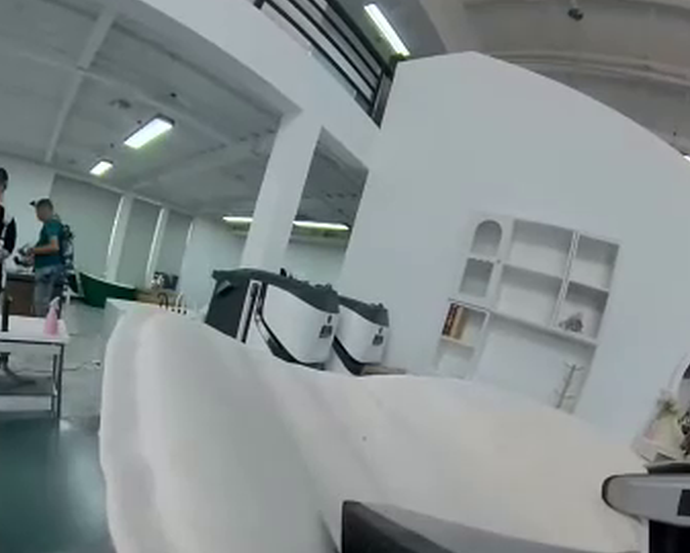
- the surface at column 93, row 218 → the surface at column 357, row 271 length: 4.93 meters.
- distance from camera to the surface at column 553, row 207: 2.05 meters.
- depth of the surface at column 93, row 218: 4.53 meters.
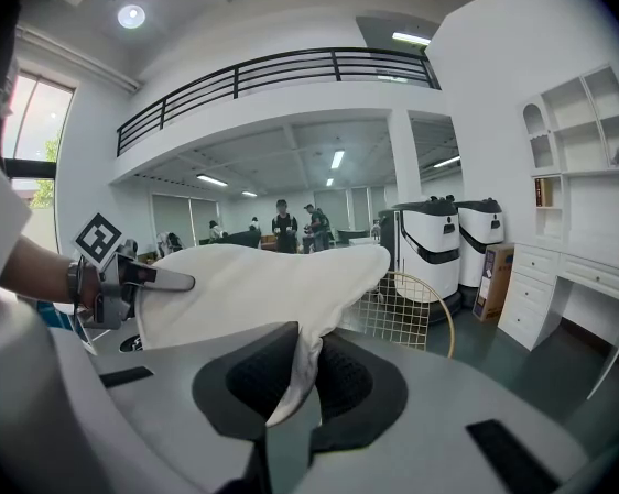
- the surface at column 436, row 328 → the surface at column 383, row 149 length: 3.87 meters.
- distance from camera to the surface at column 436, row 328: 1.14 meters.
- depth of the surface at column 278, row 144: 3.04 meters.
